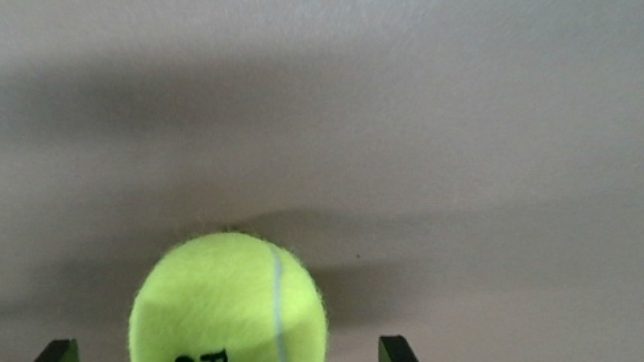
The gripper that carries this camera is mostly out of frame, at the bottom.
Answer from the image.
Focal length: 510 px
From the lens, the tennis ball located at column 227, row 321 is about 15.9 cm away.
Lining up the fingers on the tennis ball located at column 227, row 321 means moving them 0.1 cm left and 1.2 cm up.
